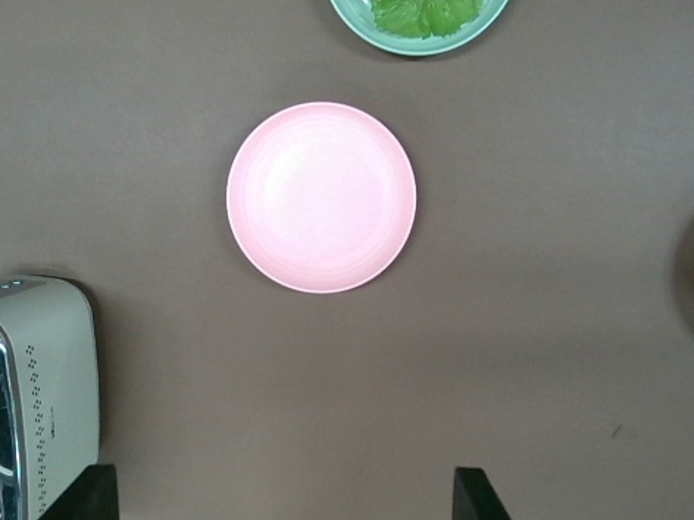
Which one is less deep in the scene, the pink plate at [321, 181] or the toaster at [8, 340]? the toaster
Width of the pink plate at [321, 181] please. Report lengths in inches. approximately 7.9 inches
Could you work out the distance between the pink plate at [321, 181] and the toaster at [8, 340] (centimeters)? approximately 33.9 centimeters
